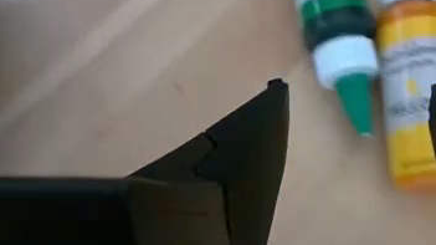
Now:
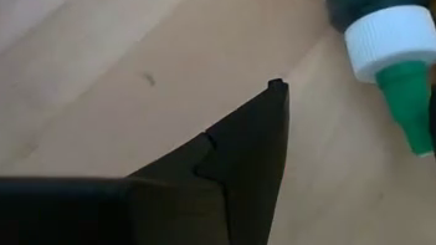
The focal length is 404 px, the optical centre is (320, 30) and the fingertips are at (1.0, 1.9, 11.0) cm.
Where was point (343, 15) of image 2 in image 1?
[312, 42]
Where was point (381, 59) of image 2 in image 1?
[337, 72]
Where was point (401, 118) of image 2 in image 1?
[352, 114]
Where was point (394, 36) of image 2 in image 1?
[345, 57]
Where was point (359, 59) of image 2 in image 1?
[323, 72]
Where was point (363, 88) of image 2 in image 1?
[330, 94]
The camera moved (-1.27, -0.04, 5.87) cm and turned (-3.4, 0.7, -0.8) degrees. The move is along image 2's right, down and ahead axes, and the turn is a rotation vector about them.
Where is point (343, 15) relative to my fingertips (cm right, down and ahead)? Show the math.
In image 1: (312, 42)
Lens distortion: small
Corrected for the turn = (312, 42) rotated by (3.4, -0.7, 0.8) degrees = (307, 18)
Shift in x = 307 - 343 = -36 px
Pixels from centre = 307 - 320 = -13 px
Depth = (focal length × move right - pixels from centre × move ahead) / shift = (404 × (-1.27) - (-13) × 5.87) / (-36) = (-513.08 - (-76.31)) / (-36) = -436.77 / (-36) = 12.1 cm
Right of the camera = (x - centre x) × depth / focal length = (343 - 320) × 12.1 / 404 = 0.7 cm
Down from the camera = (y - centre y) × depth / focal length = (15 - 30) × 12.1 / 404 = -0.4 cm
Offset = (right, down, depth) - fingertips = (0.7, -0.4, 12.1) - (1.0, 1.9, 11.0) = (-0.3, -2.3, 1.1) cm
Between the fingers? no
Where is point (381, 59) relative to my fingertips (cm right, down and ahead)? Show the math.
In image 1: (337, 72)
Lens distortion: small
Corrected for the turn = (337, 72) rotated by (3.4, -0.7, 0.8) degrees = (332, 48)
Shift in x = 332 - 381 = -49 px
Pixels from centre = 332 - 320 = 12 px
Depth = (focal length × move right - pixels from centre × move ahead) / shift = (404 × (-1.27) - 12 × 5.87) / (-49) = (-513.08 - 70.44) / (-49) = -583.52 / (-49) = 11.9 cm
Right of the camera = (x - centre x) × depth / focal length = (381 - 320) × 11.9 / 404 = 1.8 cm
Down from the camera = (y - centre y) × depth / focal length = (59 - 30) × 11.9 / 404 = 0.9 cm
Offset = (right, down, depth) - fingertips = (1.8, 0.9, 11.9) - (1.0, 1.9, 11.0) = (0.8, -1.0, 0.9) cm
Between the fingers? maybe
